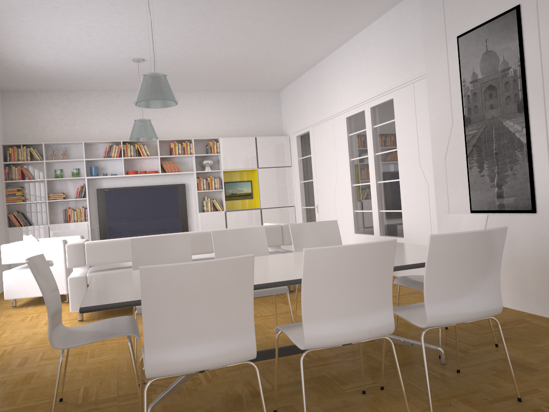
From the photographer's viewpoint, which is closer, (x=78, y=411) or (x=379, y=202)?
(x=78, y=411)

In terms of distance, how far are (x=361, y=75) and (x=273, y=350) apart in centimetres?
494

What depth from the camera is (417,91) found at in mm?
5727

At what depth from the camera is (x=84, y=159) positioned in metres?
8.69

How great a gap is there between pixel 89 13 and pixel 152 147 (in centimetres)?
395

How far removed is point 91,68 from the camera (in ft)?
25.3

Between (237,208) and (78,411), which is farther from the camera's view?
(237,208)

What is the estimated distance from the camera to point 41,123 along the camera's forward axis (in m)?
8.83

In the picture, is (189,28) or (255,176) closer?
(189,28)

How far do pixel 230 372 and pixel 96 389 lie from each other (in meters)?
0.88

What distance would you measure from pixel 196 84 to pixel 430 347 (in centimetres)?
729

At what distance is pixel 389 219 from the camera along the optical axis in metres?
6.60

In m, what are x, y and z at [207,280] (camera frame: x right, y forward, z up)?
(-0.28, 1.95, -0.35)

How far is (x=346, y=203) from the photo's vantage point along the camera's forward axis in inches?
303

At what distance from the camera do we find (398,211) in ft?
20.9

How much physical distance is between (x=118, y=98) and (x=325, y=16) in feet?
15.8

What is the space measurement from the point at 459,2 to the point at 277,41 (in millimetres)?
2973

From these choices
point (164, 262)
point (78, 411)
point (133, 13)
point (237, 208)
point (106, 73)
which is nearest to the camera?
point (78, 411)

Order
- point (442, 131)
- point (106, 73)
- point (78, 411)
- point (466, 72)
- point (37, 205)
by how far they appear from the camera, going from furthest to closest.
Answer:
point (37, 205)
point (106, 73)
point (442, 131)
point (466, 72)
point (78, 411)

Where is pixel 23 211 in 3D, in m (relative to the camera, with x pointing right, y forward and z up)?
(-4.55, 8.60, -0.27)

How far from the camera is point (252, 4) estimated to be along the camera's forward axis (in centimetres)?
568

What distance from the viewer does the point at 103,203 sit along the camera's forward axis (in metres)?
8.96

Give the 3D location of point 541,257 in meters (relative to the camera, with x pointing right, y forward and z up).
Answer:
(2.25, 4.01, -0.52)
